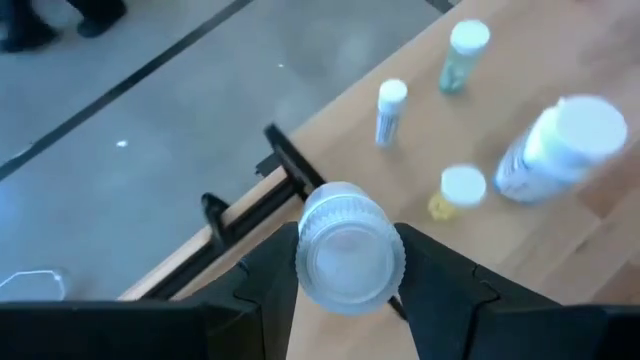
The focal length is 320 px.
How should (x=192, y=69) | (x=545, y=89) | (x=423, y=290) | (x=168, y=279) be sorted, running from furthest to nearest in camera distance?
(x=192, y=69) > (x=168, y=279) > (x=545, y=89) > (x=423, y=290)

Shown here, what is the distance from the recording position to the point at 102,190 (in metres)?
1.419

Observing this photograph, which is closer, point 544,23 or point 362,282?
point 362,282

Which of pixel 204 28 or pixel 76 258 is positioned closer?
pixel 76 258

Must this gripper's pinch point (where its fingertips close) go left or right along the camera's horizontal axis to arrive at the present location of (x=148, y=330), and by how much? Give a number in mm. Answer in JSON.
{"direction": "left", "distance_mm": 29}

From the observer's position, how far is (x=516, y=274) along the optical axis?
0.372m

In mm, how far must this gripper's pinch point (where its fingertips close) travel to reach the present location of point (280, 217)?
323

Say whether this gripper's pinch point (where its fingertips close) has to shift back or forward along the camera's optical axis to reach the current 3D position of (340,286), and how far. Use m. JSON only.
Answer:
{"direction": "back", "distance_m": 0.019}

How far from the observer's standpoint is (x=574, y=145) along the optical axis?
18.3cm

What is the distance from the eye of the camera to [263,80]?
59.13 inches

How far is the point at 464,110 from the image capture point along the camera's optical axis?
0.934ft

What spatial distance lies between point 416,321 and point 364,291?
0.051ft

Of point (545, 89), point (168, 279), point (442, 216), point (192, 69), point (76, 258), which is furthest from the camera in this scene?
point (192, 69)

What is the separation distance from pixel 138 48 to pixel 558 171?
1939 millimetres

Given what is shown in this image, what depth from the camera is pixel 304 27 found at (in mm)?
1569

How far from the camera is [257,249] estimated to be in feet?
0.272

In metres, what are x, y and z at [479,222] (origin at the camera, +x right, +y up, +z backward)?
(0.123, -0.031, -0.253)

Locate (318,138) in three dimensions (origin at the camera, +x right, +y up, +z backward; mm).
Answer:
(-3, 39, -290)

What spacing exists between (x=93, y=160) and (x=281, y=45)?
1024mm

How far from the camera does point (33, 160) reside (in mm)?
1510

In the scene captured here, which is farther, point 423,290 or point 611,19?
point 611,19

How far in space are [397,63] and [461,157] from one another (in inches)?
4.31

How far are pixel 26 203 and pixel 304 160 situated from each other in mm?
1773

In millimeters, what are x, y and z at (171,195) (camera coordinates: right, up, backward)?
(-641, -55, -1374)

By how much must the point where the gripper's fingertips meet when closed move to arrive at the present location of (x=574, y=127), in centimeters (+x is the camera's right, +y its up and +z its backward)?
(13.6, 5.1, -7.5)

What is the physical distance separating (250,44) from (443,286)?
1.700 m

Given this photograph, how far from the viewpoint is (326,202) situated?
0.340ft
